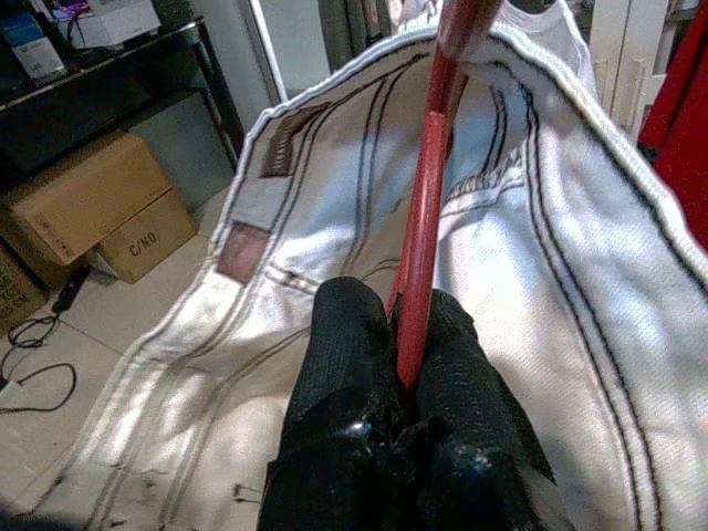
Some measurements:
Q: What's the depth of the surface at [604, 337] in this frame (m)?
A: About 0.100 meters
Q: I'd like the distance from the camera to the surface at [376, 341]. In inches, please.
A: About 2.8 inches
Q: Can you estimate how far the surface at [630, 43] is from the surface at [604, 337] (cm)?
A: About 100.8 centimeters
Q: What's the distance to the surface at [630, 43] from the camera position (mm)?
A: About 870 millimeters
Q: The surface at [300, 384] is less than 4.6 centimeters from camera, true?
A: Nope
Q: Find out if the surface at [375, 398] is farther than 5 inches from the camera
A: Nope
